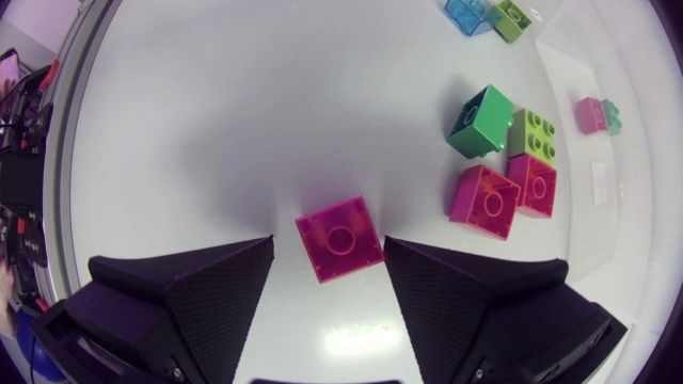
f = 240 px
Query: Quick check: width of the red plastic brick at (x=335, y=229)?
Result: Probably around 3.1 cm.
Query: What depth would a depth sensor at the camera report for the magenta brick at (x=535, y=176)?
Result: Its depth is about 10.9 cm.
